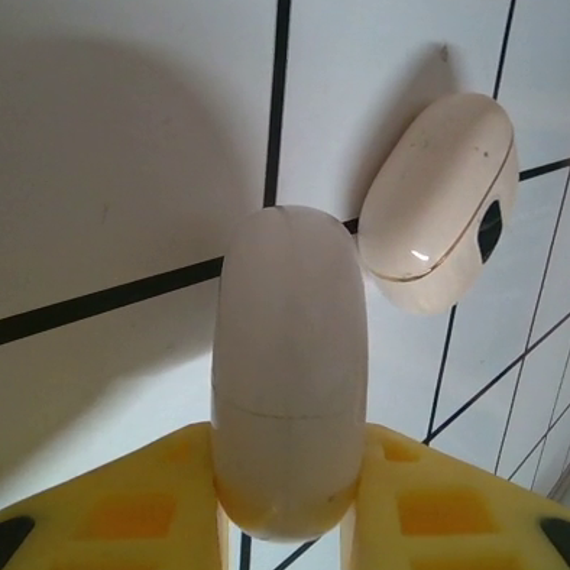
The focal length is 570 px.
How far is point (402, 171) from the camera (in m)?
0.129
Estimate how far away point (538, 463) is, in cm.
40.8
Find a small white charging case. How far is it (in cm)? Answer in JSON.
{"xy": [440, 200], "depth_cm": 12.7}
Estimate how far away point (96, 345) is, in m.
0.095
